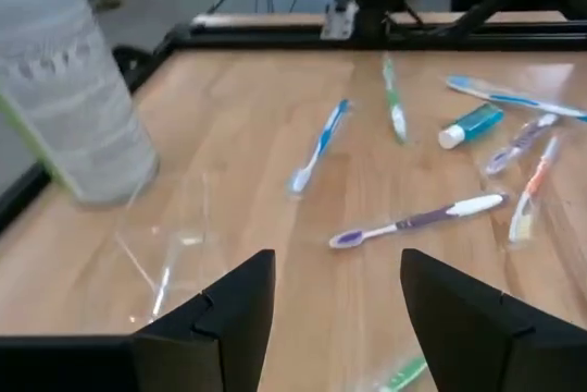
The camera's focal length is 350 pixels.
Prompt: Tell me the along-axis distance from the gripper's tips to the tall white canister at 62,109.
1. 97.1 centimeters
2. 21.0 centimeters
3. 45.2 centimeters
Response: 2

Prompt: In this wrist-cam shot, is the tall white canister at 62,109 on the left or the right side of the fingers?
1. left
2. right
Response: 1

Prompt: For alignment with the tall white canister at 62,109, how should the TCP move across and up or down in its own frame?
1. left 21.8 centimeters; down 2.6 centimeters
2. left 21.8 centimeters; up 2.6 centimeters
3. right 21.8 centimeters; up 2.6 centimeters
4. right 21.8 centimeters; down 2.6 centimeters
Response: 2

